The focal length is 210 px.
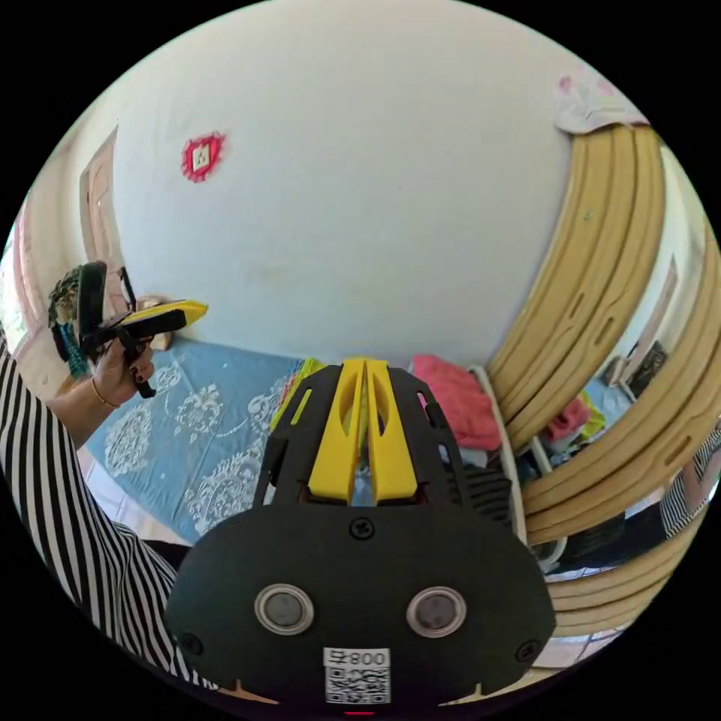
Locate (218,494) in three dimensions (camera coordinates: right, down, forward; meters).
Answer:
(-0.523, 0.465, 0.573)

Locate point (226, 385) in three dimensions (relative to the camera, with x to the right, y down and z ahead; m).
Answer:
(-0.643, 0.090, 0.876)

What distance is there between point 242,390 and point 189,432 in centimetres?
31.3

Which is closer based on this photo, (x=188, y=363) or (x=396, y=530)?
(x=396, y=530)

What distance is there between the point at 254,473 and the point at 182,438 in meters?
0.387

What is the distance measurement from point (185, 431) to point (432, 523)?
105.8 centimetres

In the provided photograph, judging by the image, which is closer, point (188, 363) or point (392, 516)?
point (392, 516)

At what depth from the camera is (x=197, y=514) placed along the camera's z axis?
50.1 cm

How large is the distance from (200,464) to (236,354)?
1.907 feet

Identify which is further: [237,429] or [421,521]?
[237,429]

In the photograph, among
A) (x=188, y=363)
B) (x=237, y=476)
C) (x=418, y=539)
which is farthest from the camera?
(x=188, y=363)

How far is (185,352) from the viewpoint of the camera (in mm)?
958

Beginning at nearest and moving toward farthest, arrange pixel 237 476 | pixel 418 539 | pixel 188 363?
pixel 418 539, pixel 237 476, pixel 188 363

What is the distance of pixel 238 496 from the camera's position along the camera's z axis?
58.6 cm

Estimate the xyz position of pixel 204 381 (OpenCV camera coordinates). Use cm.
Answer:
(-78.2, 7.2, 87.3)

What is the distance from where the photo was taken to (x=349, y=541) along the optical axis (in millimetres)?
42

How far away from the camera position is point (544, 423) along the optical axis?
0.549 meters

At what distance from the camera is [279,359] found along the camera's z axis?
3.300 ft

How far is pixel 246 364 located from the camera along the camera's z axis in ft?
3.161

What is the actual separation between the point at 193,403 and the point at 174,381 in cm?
22.3

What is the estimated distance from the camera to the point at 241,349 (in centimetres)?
102.4

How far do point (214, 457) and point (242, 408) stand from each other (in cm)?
24.0

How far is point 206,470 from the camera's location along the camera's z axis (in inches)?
24.47
